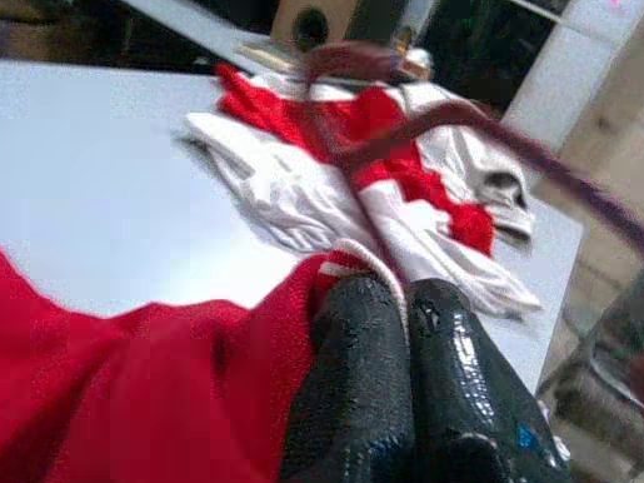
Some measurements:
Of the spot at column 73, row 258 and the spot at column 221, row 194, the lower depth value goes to the spot at column 73, row 258.
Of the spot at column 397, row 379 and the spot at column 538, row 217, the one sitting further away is the spot at column 538, row 217.
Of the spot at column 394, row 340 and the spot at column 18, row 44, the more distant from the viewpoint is the spot at column 18, row 44.
